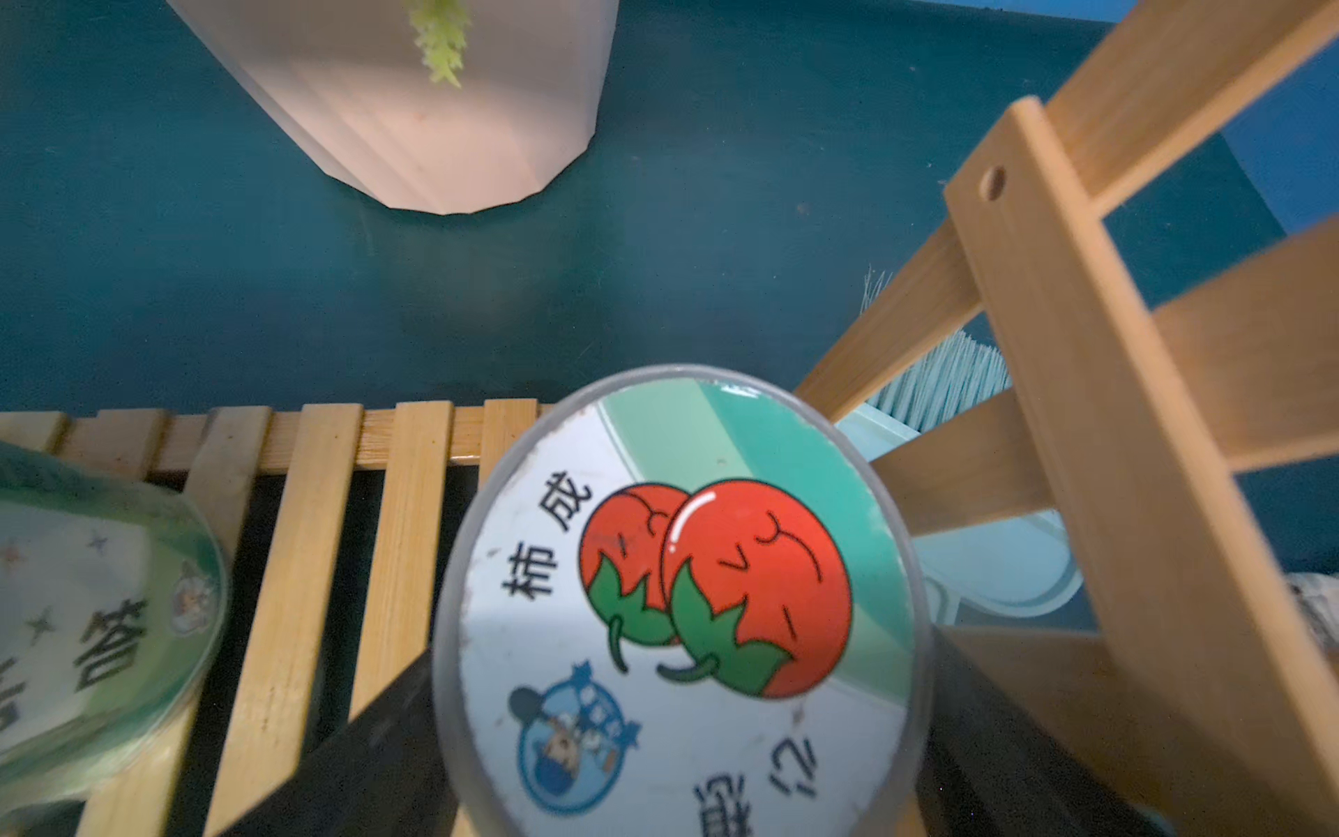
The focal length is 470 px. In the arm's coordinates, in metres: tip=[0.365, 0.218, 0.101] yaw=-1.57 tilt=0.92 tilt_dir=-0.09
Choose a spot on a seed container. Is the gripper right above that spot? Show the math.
Seed container: pixel (681, 600)
Going straight down, the gripper lands at: (672, 661)
Gap right in the image ≈ -0.002 m
Gap up in the image ≈ 0.009 m
Image right, in the arm's axes = (cos(yaw), sin(yaw)) = (cos(-1.57), sin(-1.57)) = (0.001, -1.000)
Image up, in the arm's axes = (-sin(yaw), cos(yaw)) = (1.000, 0.001)
Move = gap right * image right + gap up * image up = -0.002 * (0.001, -1.000) + 0.009 * (1.000, 0.001) = (0.009, 0.002) m
New position = tip + move = (0.365, 0.218) + (0.009, 0.002) = (0.374, 0.220) m
Length of the move = sqrt(0.009^2 + 0.002^2) = 0.009 m
Lined up (within 0.02 m)? 0.009 < 0.02, so yes
